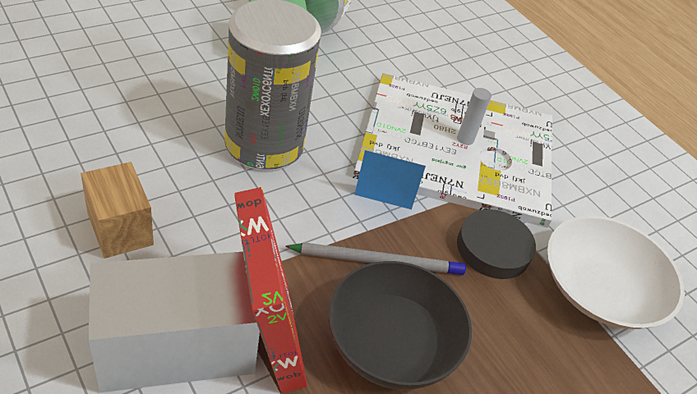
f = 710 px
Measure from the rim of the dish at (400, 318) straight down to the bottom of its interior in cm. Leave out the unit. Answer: 2.4
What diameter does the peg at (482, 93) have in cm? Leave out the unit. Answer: 1.6
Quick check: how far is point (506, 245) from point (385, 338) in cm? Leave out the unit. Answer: 12.9
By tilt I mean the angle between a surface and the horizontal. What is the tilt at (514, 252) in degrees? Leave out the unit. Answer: 0
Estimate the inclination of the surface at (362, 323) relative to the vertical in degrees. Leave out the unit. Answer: 90
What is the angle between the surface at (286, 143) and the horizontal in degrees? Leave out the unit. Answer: 90
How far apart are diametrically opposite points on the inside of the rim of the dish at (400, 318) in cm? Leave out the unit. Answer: 9.1
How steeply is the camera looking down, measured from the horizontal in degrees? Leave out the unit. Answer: 46
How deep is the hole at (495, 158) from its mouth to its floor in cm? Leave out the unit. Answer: 0.5
